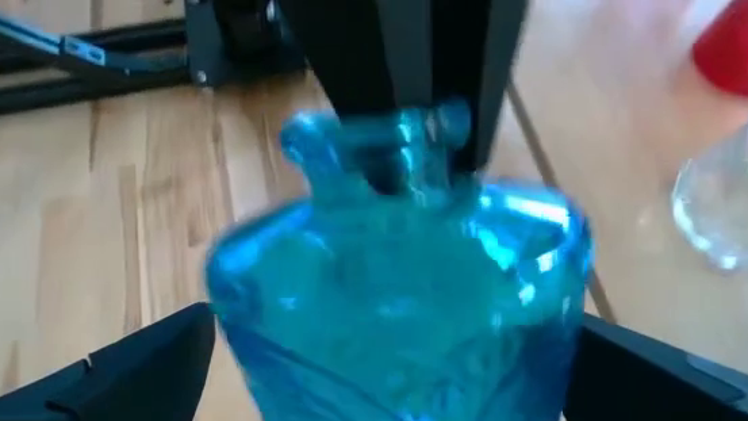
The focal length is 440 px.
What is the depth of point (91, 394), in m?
0.061
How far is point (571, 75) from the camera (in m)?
0.271
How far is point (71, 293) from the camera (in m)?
0.377
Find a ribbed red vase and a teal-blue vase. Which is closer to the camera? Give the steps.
Ribbed red vase: pixel (725, 46), depth ≈ 25.3 cm
Teal-blue vase: pixel (395, 290), depth ≈ 5.7 cm
Comparison: 5.7 < 25.3
Answer: teal-blue vase
